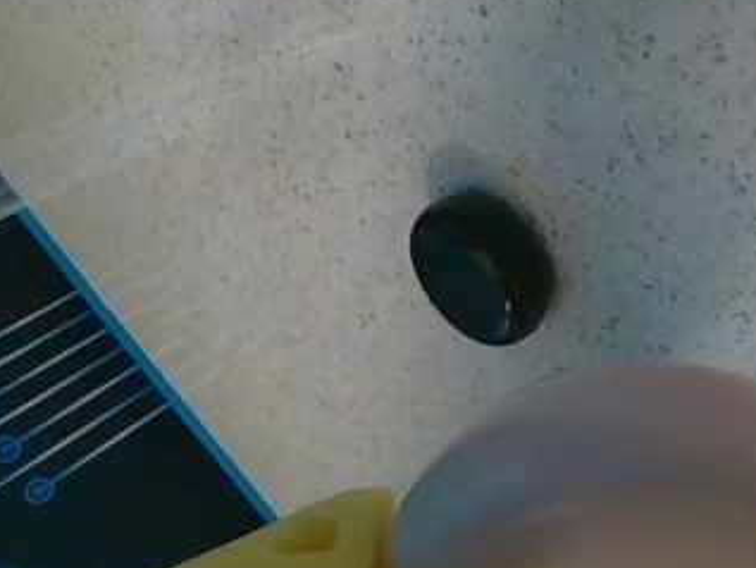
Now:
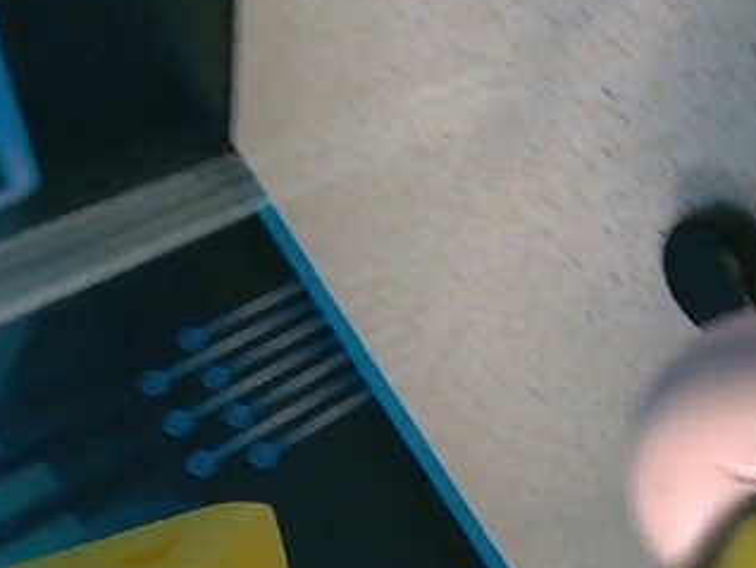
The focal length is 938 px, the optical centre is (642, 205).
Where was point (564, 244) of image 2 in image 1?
[323, 240]
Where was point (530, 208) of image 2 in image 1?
[283, 202]
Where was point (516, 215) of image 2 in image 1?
[270, 210]
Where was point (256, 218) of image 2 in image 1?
[13, 223]
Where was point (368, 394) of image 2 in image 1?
[163, 408]
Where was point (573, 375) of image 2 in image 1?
[357, 382]
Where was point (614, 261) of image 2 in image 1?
[376, 257]
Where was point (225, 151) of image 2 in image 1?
out of view
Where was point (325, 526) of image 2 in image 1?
[121, 559]
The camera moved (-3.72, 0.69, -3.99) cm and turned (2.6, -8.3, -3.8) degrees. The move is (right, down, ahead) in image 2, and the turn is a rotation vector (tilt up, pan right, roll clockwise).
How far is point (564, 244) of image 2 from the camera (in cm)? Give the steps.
Match in image 1: (323, 240)
Lens distortion: small
With the camera's turn undone = (323, 240) rotated by (-2.6, 8.3, 3.8) degrees = (465, 265)
Disparity in x = 465 - 564 = -99 px
Pixels from centre = 465 - 642 = -177 px
Depth = (focal length * move right - pixels from centre * move ahead) / disparity = (938 * (-3.72) - (-177) * (-3.99)) / (-99) = (-3489.36 - 706.23) / (-99) = -4195.59 / (-99) = 42.4 cm
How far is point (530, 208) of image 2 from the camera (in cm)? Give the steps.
Match in image 1: (283, 202)
Lens distortion: small
With the camera's turn undone = (283, 202) rotated by (-2.6, 8.3, 3.8) degrees = (431, 225)
Disparity in x = 431 - 530 = -99 px
Pixels from centre = 431 - 642 = -211 px
Depth = (focal length * move right - pixels from centre * move ahead) / disparity = (938 * (-3.72) - (-211) * (-3.99)) / (-99) = (-3489.36 - 841.89) / (-99) = -4331.25 / (-99) = 43.8 cm
